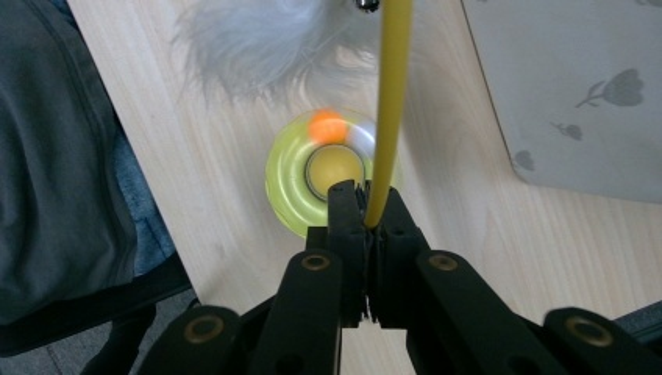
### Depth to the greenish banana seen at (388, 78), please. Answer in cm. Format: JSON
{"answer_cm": null}

### Where in the image do you see the grey-white feather tuft, and how far from the camera (in cm)? Format: JSON
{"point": [250, 42], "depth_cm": 25.9}

### At which pixel can you see the tabletop, and how far away, in cm? Format: JSON
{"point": [227, 180], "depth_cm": 27.2}

